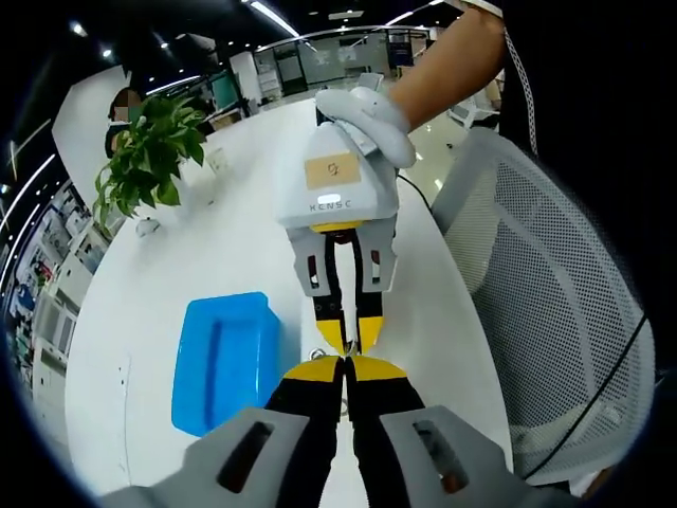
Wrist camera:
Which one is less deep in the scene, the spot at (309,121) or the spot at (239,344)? Closer: the spot at (239,344)
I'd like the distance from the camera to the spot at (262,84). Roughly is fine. It's roughly 460 centimeters from the lens.
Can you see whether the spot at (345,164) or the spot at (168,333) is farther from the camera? The spot at (168,333) sits farther back.
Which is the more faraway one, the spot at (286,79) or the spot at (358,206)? the spot at (286,79)
